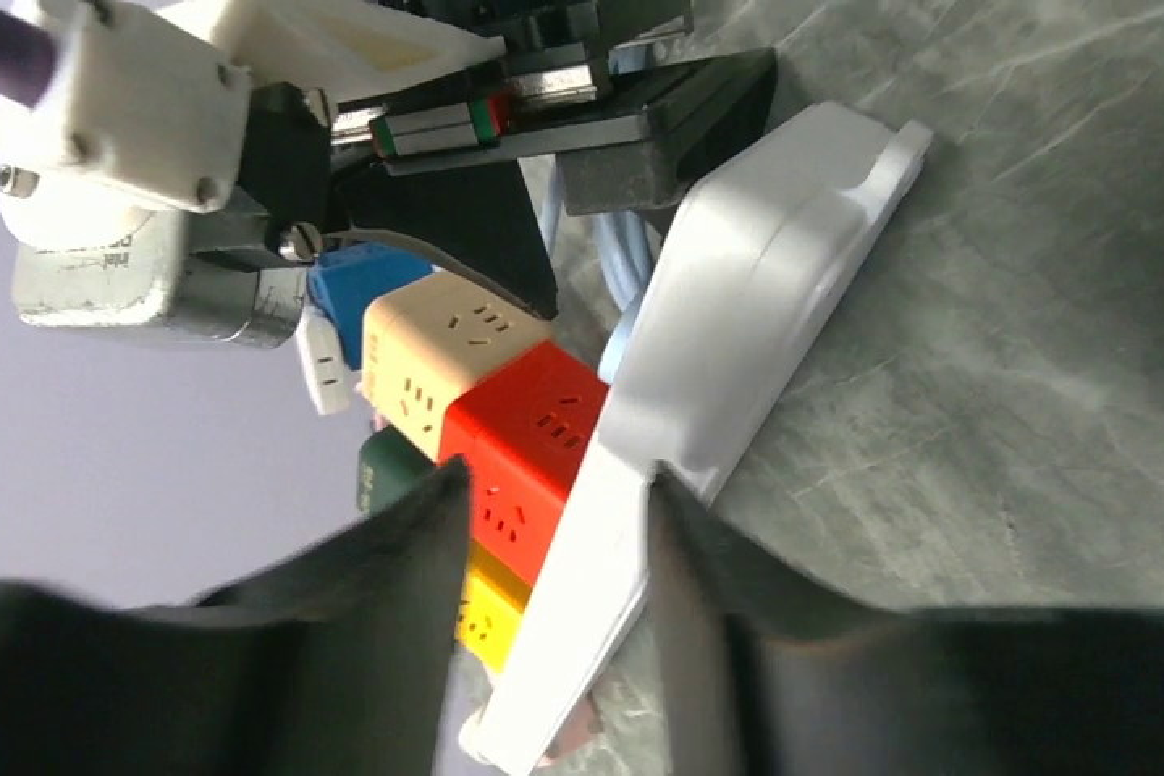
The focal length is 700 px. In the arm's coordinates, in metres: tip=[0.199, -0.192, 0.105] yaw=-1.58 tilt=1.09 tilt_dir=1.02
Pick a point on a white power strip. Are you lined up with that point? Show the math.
White power strip: at (783, 217)
Spot straight below the gripper: (669, 442)
Offset right in the image ~ 0.019 m
Offset up in the image ~ 0.053 m
Image right, in the arm's axes = (cos(yaw), sin(yaw)) = (cos(-1.58), sin(-1.58)) = (-0.009, -1.000)
Image up, in the arm's axes = (-sin(yaw), cos(yaw)) = (1.000, -0.009)
Move = offset right * image right + offset up * image up = 0.019 * (-0.009, -1.000) + 0.053 * (1.000, -0.009) = (0.053, -0.019) m
New position = tip + move = (0.199, -0.192) + (0.053, -0.019) = (0.252, -0.211) m
Distance to move = sqrt(0.053**2 + (-0.019)**2) = 0.056 m
Lined up (within 0.02 m)? 0.056 >= 0.02, so no
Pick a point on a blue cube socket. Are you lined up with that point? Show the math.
Blue cube socket: at (364, 270)
Spot straight below the gripper: (669, 442)
Offset right in the image ~ -0.273 m
Offset up in the image ~ -0.019 m, ignoring height (the point only appears above the landing spot because of the viewpoint)
Image right, in the arm's axes = (cos(yaw), sin(yaw)) = (cos(-1.58), sin(-1.58)) = (-0.009, -1.000)
Image up, in the arm's axes = (-sin(yaw), cos(yaw)) = (1.000, -0.009)
Move = offset right * image right + offset up * image up = -0.273 * (-0.009, -1.000) + (-0.019) * (1.000, -0.009) = (-0.017, 0.273) m
New position = tip + move = (0.199, -0.192) + (-0.017, 0.273) = (0.182, 0.081) m
Distance to move = sqrt((-0.017)**2 + 0.273**2) = 0.274 m
Lined up (within 0.02 m)? 0.274 >= 0.02, so no
